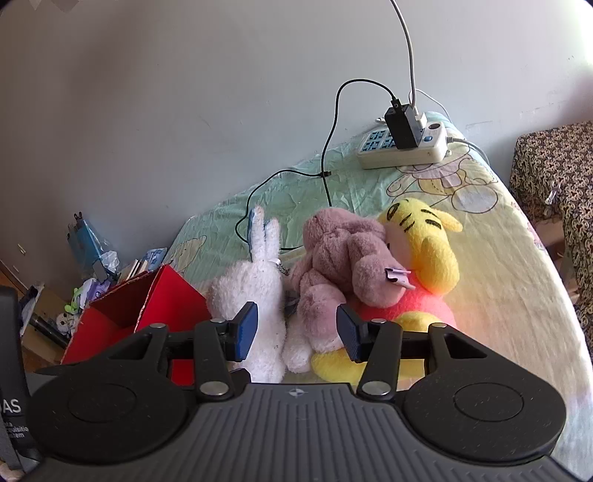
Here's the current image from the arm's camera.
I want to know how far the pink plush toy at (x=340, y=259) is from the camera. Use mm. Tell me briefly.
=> About 221 millimeters from the camera.
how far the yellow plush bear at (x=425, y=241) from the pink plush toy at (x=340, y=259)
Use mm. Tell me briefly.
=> The distance is about 69 millimeters.
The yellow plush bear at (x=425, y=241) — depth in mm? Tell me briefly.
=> The depth is 189 millimeters.
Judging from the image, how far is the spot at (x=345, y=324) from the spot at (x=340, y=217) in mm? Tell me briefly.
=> That's roughly 168 millimeters.
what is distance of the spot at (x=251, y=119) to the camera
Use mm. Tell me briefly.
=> I'd say 593 millimeters.
